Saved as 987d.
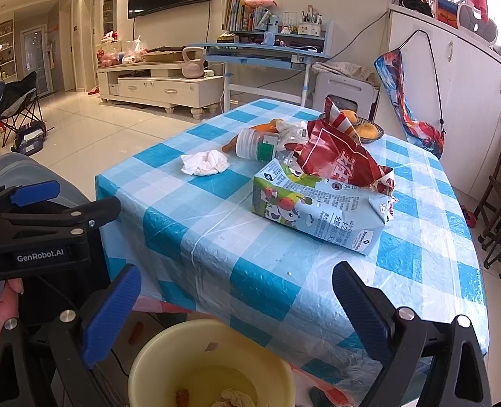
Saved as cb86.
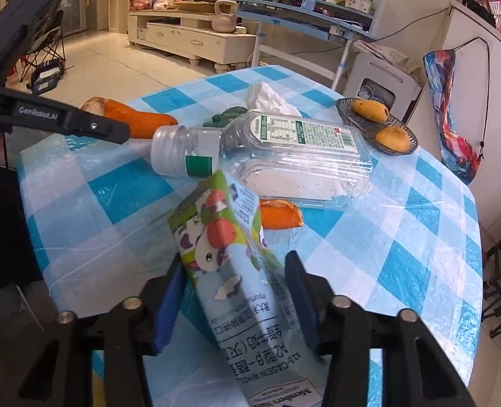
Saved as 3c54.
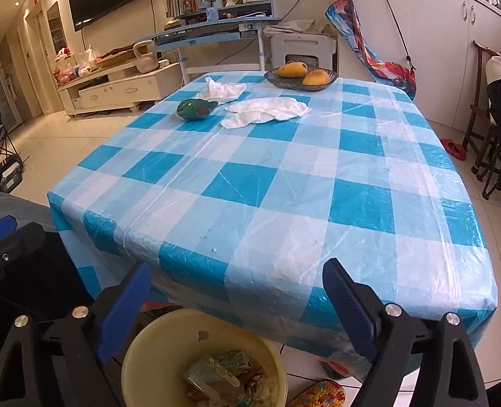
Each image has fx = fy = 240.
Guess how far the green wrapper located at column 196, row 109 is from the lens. 307 mm.
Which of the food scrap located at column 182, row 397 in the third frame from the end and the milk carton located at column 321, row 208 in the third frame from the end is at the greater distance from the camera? The food scrap.
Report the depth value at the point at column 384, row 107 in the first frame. 1074 mm.
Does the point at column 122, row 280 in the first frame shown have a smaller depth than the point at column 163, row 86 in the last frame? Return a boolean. True
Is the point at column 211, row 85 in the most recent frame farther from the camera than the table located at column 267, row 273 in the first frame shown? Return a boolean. True
